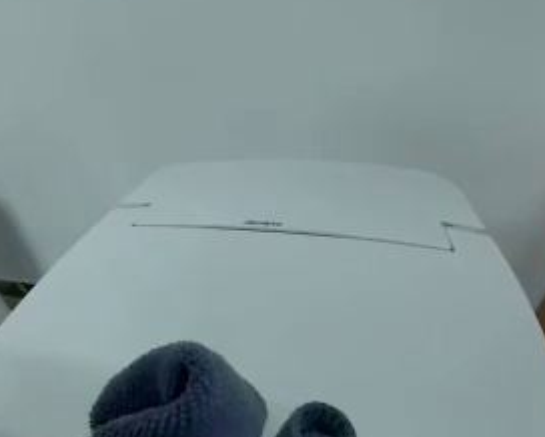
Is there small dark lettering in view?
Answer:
Yes, there is a small dark marking that looks like lettering near the middle of the thin dark line.
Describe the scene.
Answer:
A large, smooth white surface with rounded far corners and a thin dark seam fills much of the view, in front of a plain pale wall. Two dark blue-grey, fuzzy fabric shapes stick up at the bottom edge. The light is dim and slightly greenish.
Quick one: depth of the spot at pixel (393, 131)? Report lengths in mm. Digits only.
Answer:
509
How far apart are the spot at pixel (413, 395) and the lid at (375, 333) in real space, point to point? Report lengths in mm. Digits only.
Answer:
43
Check if the spot at pixel (427, 263) is closer to camera than the lid at (375, 333). Return a boolean.
Answer:
false
Estimate how far from the lens the spot at pixel (205, 227) is. Report lengths in mm. Digits only.
Answer:
275
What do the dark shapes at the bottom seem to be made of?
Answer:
They seem to be made of a fuzzy, textured fabric.
